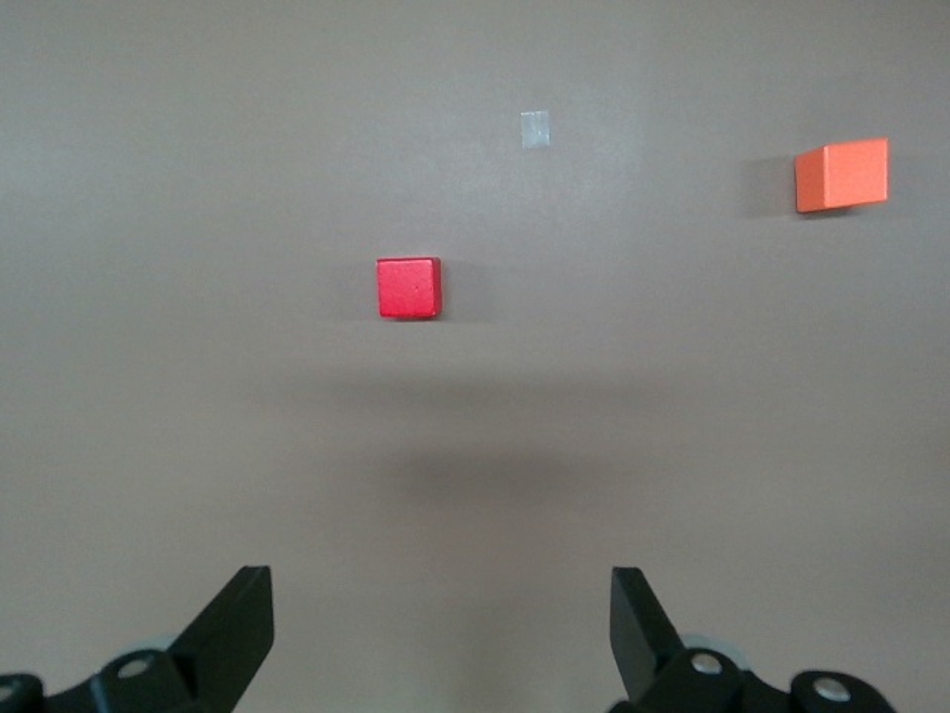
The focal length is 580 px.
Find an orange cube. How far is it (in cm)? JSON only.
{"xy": [842, 174], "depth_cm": 45.7}
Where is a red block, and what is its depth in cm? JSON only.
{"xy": [407, 281], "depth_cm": 49.7}
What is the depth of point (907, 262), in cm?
50.9
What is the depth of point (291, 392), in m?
0.556
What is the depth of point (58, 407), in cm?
57.0
